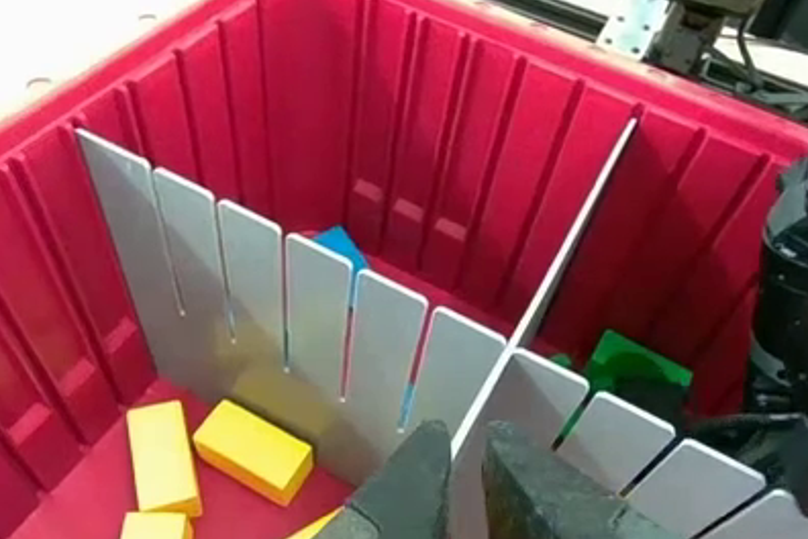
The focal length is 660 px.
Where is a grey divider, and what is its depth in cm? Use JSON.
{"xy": [619, 437], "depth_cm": 23.3}
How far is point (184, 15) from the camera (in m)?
0.300
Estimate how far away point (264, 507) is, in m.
0.364
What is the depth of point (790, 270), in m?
0.227
